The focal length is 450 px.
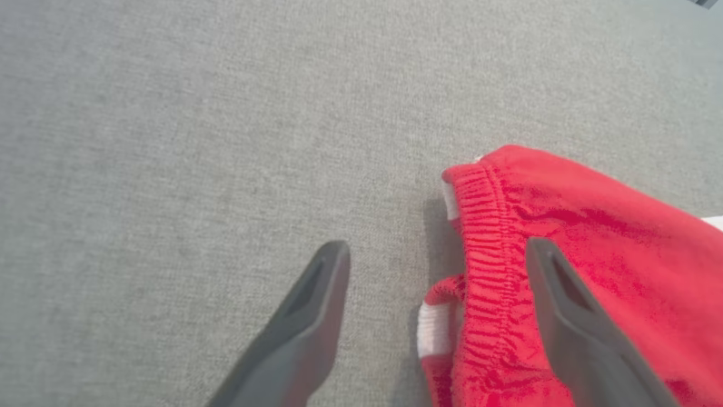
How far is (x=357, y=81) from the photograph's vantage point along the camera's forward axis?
0.217 m

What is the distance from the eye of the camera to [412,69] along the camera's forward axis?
0.229m

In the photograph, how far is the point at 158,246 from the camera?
165mm

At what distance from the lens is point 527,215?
162 mm

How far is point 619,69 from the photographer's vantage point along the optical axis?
277mm

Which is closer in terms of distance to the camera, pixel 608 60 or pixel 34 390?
pixel 34 390

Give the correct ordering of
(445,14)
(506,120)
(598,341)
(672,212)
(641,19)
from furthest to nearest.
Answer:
(641,19) → (445,14) → (506,120) → (672,212) → (598,341)

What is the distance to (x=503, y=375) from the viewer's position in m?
0.141

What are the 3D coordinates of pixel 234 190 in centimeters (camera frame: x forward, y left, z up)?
(17.9, 4.6, 0.5)

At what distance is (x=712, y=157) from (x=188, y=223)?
0.302 metres

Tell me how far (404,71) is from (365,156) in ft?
0.193

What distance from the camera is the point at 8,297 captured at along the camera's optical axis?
0.494ft

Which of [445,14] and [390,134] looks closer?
[390,134]

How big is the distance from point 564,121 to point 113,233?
0.215m

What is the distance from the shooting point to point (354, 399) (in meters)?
0.156

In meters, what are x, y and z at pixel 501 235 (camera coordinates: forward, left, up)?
(0.152, -0.049, -0.011)

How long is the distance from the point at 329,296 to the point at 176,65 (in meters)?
0.153

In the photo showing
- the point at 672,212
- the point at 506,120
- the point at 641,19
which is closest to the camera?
the point at 672,212

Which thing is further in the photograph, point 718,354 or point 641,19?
point 641,19

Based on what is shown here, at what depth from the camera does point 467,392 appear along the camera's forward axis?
13.8 cm

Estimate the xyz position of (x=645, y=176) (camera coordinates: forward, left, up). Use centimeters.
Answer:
(23.0, -16.1, 1.6)

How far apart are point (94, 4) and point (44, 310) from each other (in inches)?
5.12

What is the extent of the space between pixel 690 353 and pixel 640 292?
3.3cm
